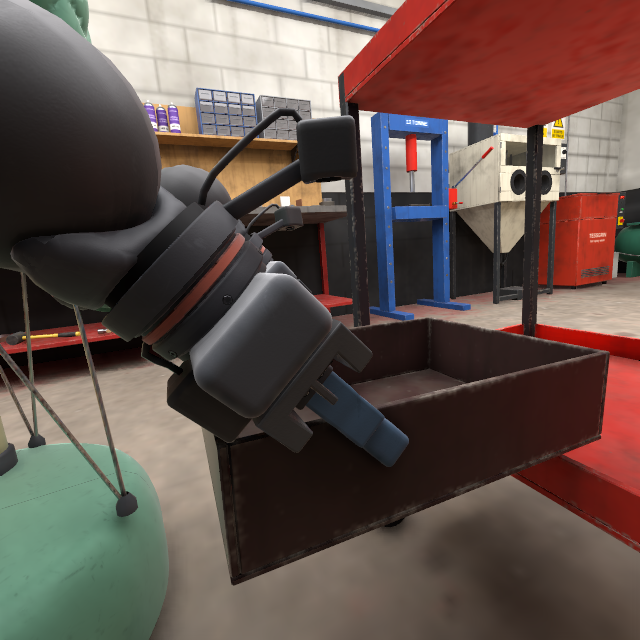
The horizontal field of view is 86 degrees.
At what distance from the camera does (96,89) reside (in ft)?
0.342

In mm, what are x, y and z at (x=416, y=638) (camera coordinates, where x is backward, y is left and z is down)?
(-495, -140, 461)

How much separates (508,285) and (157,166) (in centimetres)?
456.5

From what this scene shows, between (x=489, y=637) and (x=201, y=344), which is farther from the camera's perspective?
(x=489, y=637)

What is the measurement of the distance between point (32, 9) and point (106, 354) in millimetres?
2718

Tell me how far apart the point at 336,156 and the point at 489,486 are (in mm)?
884

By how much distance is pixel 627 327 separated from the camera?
2.023m

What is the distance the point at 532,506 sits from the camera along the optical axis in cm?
72.3

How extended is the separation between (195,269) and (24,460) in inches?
31.06

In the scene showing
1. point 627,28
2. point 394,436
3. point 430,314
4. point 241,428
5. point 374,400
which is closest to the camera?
point 241,428

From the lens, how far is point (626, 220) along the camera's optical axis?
4625 millimetres

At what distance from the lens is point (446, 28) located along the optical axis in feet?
1.298

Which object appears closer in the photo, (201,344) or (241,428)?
(201,344)

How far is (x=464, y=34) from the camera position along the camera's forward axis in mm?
410

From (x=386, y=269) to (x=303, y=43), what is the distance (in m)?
1.917

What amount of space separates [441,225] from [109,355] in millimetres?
2836

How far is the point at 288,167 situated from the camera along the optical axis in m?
0.142

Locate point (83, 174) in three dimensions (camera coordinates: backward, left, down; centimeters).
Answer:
(-10.4, 7.2, -4.4)

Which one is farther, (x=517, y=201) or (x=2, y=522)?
(x=517, y=201)

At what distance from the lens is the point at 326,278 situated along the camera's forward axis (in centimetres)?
301.6

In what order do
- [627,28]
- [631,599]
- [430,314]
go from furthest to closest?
1. [430,314]
2. [631,599]
3. [627,28]

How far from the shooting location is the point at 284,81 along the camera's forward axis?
271.0cm

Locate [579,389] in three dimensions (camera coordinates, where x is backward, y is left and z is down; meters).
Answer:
(-0.277, -0.210, 0.056)
